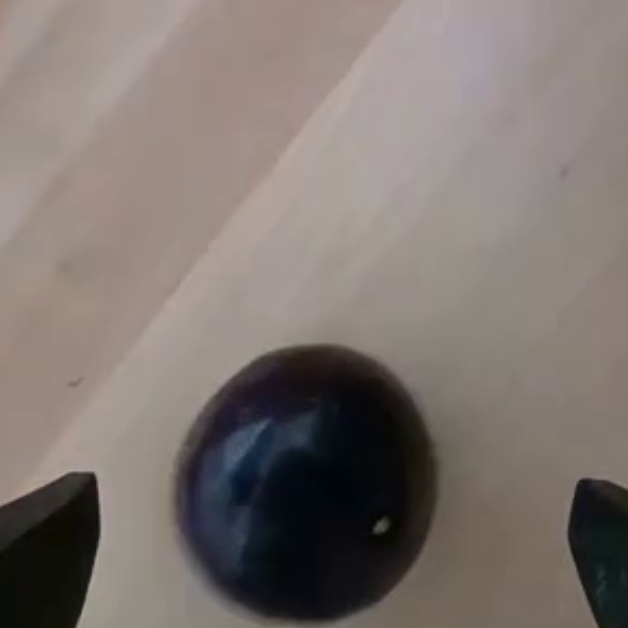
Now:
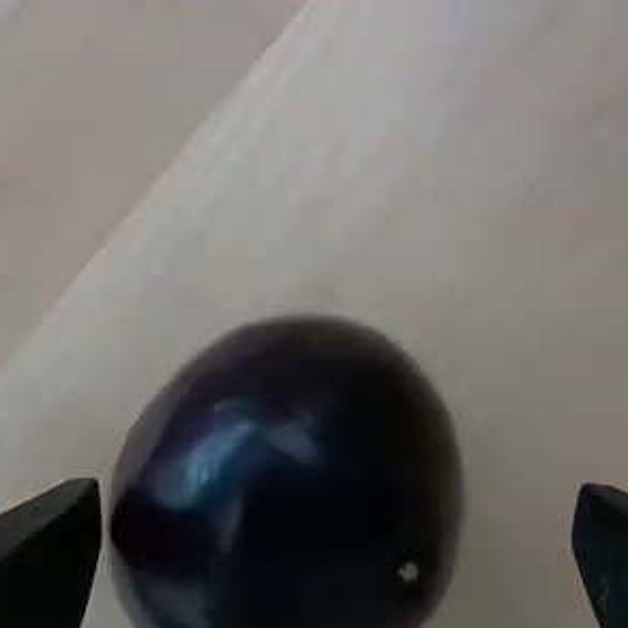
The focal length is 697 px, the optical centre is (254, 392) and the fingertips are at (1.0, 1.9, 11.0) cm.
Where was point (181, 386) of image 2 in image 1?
[218, 400]
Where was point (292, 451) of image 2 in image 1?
[297, 444]
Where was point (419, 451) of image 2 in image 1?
[395, 443]
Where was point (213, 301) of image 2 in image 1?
[254, 332]
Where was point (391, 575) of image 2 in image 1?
[369, 529]
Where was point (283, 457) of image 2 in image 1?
[291, 448]
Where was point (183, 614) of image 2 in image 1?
[227, 562]
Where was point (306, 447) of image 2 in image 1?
[307, 441]
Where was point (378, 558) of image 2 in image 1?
[358, 517]
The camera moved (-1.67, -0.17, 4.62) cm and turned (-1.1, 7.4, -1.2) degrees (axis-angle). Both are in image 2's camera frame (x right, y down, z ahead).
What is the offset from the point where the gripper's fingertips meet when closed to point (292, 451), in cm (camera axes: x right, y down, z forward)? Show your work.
Same point in image 1: (297, 444)
Lens distortion: small
Corrected for the turn = (297, 444) rotated by (1.1, -7.4, 1.2) degrees = (206, 431)
Parallax in x = 206 − 292 = -86 px
Pixels from centre = 206 − 254 = -48 px
Depth = (focal length × move right − pixels from centre × move ahead) ÷ parallax = (697 × (-1.67) − (-48) × 4.62) ÷ (-86) = (-1163.99 − (-221.76)) ÷ (-86) = -942.23 ÷ (-86) = 11.0 cm
Right of the camera = (x − centre x) × depth ÷ focal length = (292 − 254) × 11.0 ÷ 697 = 0.6 cm
Down from the camera = (y − centre y) × depth ÷ focal length = (451 − 392) × 11.0 ÷ 697 = 0.9 cm
Offset = (right, down, depth) − fingertips = (0.6, 0.9, 11.0) − (1.0, 1.9, 11.0) = (-0.4, -1.0, 0.0) cm
If I closed now, would that point be between the fingertips? yes
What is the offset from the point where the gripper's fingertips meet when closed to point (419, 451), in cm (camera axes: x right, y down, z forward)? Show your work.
Same point in image 1: (395, 443)
Lens distortion: small
Corrected for the turn = (395, 443) rotated by (1.1, -7.4, 1.2) degrees = (302, 431)
Parallax in x = 302 − 419 = -117 px
Pixels from centre = 302 − 254 = 48 px
Depth = (focal length × move right − pixels from centre × move ahead) ÷ parallax = (697 × (-1.67) − 48 × 4.62) ÷ (-117) = (-1163.99 − 221.76) ÷ (-117) = -1385.75 ÷ (-117) = 11.8 cm
Right of the camera = (x − centre x) × depth ÷ focal length = (419 − 254) × 11.8 ÷ 697 = 2.8 cm
Down from the camera = (y − centre y) × depth ÷ focal length = (451 − 392) × 11.8 ÷ 697 = 1.0 cm
Offset = (right, down, depth) − fingertips = (2.8, 1.0, 11.8) − (1.0, 1.9, 11.0) = (1.8, -0.9, 0.8) cm
If I closed now, would that point be between the fingertips? maybe
